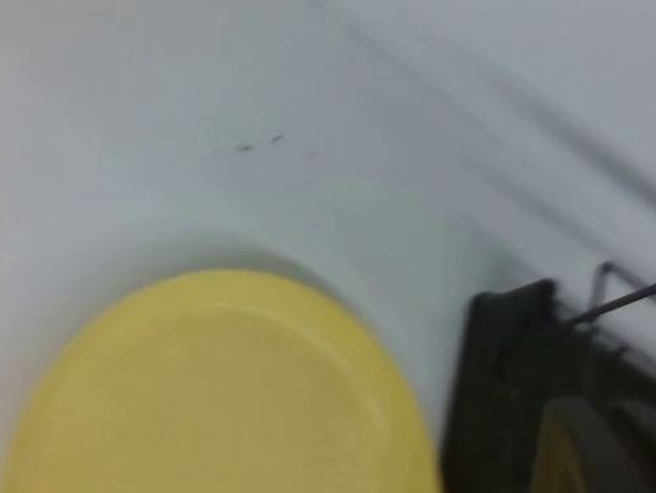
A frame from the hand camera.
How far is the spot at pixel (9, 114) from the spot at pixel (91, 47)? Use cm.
5.4 centimeters
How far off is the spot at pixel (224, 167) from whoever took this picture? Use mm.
378 millimeters
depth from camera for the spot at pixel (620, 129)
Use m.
0.445 meters
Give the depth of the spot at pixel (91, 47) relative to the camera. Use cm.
36.2 centimeters
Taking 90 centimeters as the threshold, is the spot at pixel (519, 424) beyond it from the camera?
No
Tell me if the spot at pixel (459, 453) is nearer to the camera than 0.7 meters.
Yes
